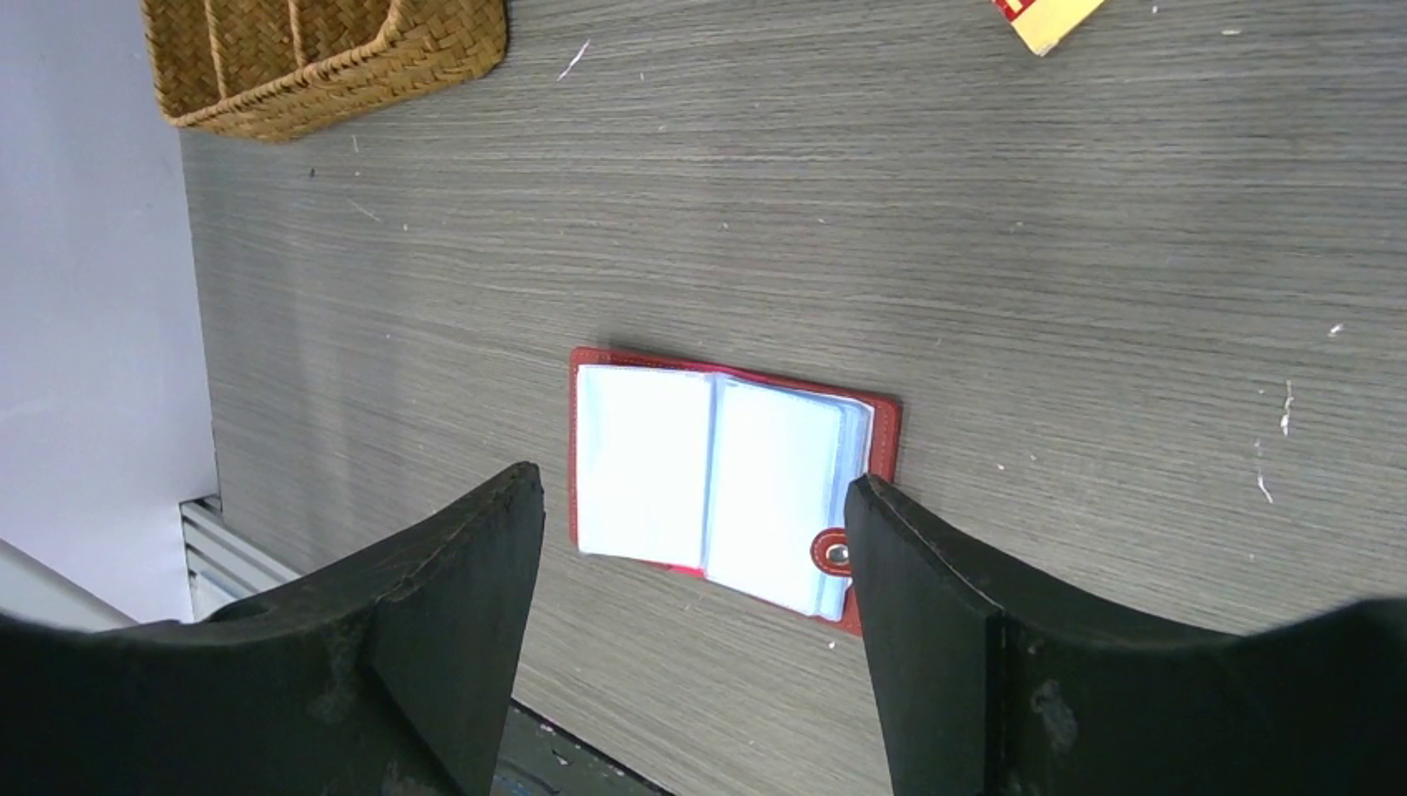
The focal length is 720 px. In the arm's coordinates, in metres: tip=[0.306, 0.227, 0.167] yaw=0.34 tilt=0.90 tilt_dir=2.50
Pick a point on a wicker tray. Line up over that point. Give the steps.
Wicker tray: pixel (407, 53)
Where the gripper would land: (928, 389)
Error right in the image ≈ -0.242 m
Error up in the image ≈ 0.148 m
Image right, in the arm's axes = (cos(yaw), sin(yaw)) = (cos(0.34), sin(0.34)) = (0.943, 0.333)
Image up, in the arm's axes = (-sin(yaw), cos(yaw)) = (-0.333, 0.943)
Move = error right × image right + error up × image up = -0.242 × (0.943, 0.333) + 0.148 × (-0.333, 0.943) = (-0.277, 0.059) m
Target = tip + move = (0.306, 0.227) + (-0.277, 0.059) = (0.029, 0.286) m
Distance to move = √((-0.277)² + 0.059²) = 0.283 m
Lined up already (within 0.02 m)? 0.283 ≥ 0.02, so no
